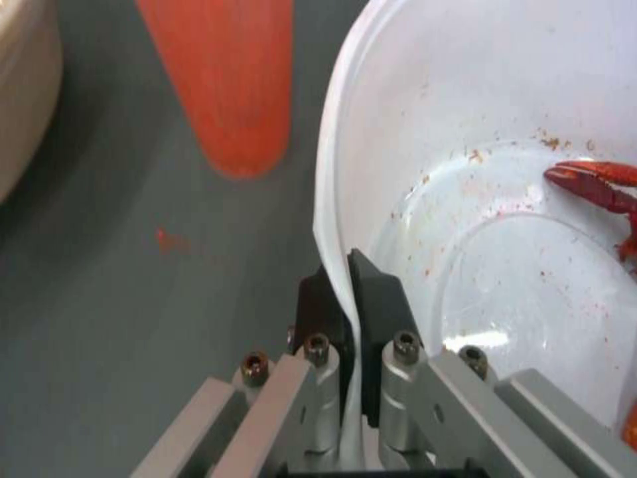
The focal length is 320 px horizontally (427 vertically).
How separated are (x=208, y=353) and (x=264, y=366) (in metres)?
0.082

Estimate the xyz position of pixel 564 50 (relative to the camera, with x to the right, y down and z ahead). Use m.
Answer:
(0.113, -0.066, 0.146)

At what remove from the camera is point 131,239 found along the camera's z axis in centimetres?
17.2

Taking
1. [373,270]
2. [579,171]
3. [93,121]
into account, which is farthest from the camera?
[93,121]

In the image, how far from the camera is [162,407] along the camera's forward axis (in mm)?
149

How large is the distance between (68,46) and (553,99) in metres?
0.291

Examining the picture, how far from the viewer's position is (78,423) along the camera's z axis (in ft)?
0.477

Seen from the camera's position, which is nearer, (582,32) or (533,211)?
(582,32)

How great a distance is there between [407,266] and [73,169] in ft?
0.627

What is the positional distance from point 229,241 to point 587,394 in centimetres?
17.9

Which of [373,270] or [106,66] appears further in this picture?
[106,66]

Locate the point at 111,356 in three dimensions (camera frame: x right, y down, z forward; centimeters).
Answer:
(-10.1, 4.2, 15.4)

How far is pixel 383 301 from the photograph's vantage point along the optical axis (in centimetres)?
10.5

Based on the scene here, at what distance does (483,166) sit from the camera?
17.3 cm

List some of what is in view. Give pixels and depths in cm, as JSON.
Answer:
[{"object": "red translucent cup", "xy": [229, 80], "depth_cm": 13.8}, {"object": "red crayfish scraps", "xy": [597, 180], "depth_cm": 15.9}]

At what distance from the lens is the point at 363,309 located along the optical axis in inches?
4.04

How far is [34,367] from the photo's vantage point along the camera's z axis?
0.498ft

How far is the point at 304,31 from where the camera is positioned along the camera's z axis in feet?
0.714
